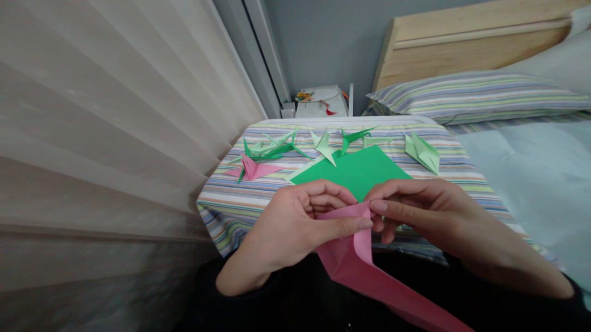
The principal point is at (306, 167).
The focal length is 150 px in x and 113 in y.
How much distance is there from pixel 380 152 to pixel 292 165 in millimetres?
178

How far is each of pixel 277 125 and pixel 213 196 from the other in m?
0.287

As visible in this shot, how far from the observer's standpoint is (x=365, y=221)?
0.432 feet

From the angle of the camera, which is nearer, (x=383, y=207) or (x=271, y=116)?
(x=383, y=207)

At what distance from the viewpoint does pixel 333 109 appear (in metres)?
0.679

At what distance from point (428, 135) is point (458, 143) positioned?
0.187 ft

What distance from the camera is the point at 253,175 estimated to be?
11.52 inches

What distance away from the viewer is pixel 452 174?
24.7 cm

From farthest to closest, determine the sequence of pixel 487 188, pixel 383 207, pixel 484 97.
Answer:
1. pixel 484 97
2. pixel 487 188
3. pixel 383 207

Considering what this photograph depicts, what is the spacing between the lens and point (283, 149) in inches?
12.38

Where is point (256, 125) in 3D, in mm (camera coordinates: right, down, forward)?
(-144, -163, 425)

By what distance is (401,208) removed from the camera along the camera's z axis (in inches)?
5.00

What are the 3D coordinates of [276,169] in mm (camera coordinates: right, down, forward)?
(-62, 4, 298)

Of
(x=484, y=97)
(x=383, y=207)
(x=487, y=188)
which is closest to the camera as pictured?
(x=383, y=207)

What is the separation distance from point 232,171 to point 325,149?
8.04 inches

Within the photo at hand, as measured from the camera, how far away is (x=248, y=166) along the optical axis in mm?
278

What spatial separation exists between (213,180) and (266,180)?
0.383 ft

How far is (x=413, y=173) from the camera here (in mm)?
259

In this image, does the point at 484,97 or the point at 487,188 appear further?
the point at 484,97

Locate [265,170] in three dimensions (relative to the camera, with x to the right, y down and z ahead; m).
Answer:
(-0.084, 0.008, 0.300)

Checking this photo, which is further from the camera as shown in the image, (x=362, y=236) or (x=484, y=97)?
(x=484, y=97)

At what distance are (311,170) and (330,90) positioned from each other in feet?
2.701

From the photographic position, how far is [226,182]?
29.1cm
